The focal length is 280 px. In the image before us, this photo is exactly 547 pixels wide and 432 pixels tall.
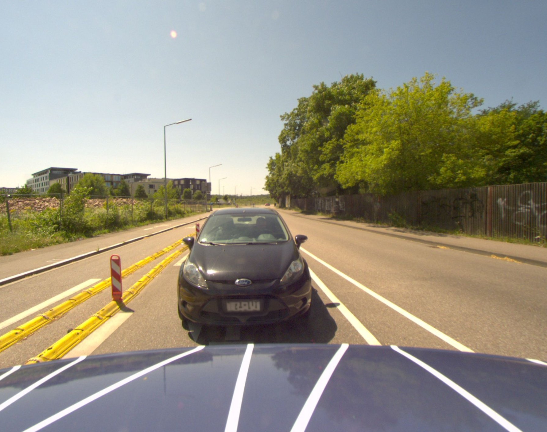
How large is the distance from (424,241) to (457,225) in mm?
2461

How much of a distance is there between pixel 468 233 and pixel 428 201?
269 cm

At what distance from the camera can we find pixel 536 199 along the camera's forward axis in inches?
392

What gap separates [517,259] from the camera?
8325 mm

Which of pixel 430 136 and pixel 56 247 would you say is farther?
pixel 430 136

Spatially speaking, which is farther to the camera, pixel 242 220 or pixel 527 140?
pixel 527 140

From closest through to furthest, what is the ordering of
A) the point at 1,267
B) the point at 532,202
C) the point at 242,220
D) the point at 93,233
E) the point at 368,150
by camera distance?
the point at 242,220 → the point at 1,267 → the point at 532,202 → the point at 93,233 → the point at 368,150

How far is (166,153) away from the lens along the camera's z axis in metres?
23.4

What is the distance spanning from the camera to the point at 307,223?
22.4 meters

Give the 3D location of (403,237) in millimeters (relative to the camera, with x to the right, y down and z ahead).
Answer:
(5783, 921, 13232)

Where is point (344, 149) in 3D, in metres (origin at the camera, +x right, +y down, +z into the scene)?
(5.72, -5.51, 23.54)

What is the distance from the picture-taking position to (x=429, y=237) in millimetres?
12871

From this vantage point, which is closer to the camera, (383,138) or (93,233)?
(93,233)

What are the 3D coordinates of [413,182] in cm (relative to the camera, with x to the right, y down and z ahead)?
(753, -188, 1591)

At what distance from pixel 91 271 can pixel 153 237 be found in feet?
23.4

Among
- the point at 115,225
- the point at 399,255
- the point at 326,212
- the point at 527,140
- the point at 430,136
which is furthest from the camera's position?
the point at 527,140

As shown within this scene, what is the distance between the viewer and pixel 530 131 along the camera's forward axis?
160 ft

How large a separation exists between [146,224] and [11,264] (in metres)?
11.9

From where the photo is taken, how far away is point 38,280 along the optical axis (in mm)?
6051

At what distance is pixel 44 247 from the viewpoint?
369 inches

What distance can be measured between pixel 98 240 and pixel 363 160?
1453cm

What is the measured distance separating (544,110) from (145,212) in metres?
66.4

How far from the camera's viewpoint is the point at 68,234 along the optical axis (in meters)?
11.1
